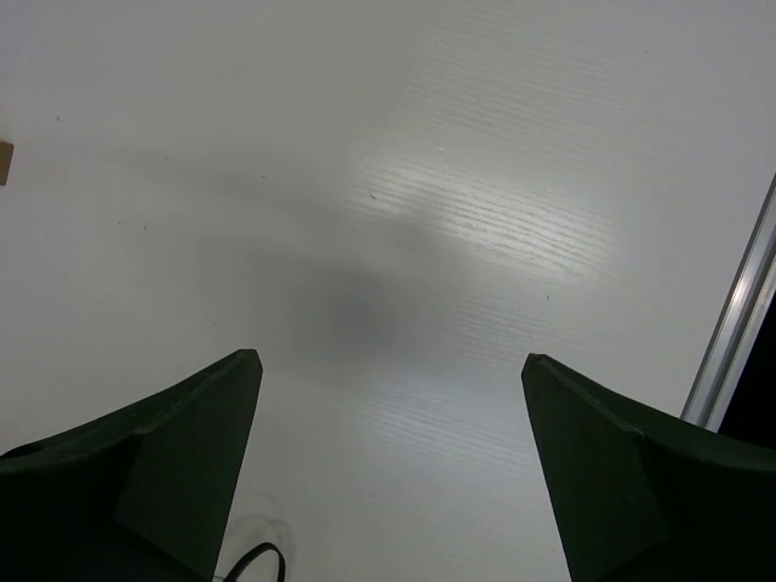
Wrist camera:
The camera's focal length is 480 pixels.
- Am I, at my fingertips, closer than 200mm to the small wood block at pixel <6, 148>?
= No.
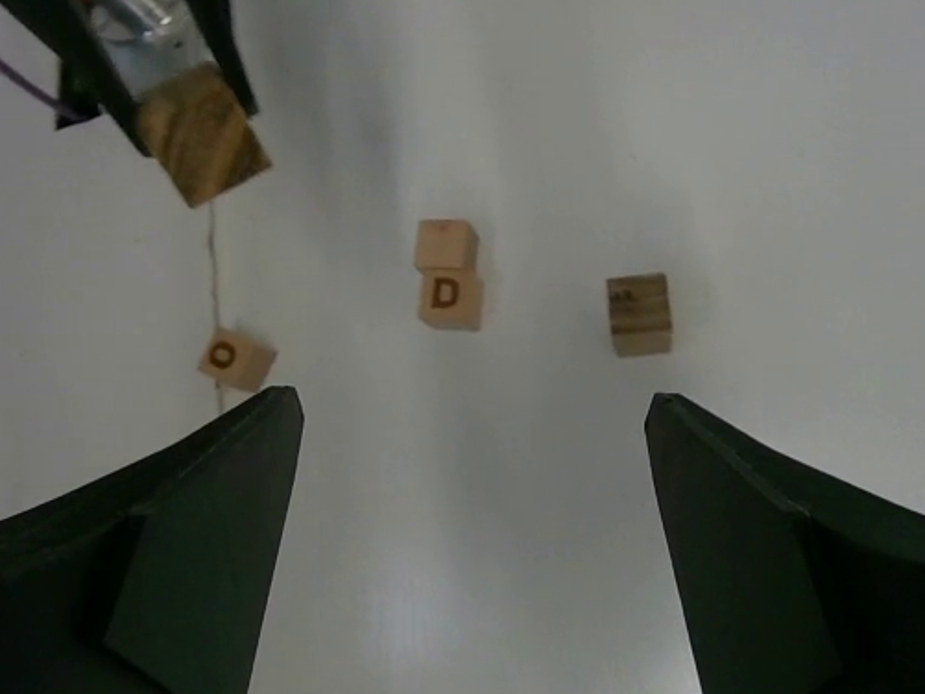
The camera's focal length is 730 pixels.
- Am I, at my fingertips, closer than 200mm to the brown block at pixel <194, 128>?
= Yes.
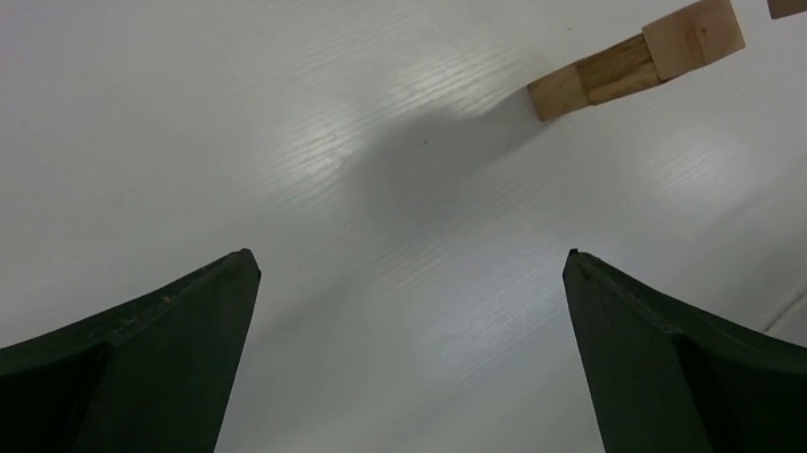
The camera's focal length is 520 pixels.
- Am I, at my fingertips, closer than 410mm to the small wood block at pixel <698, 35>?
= Yes.
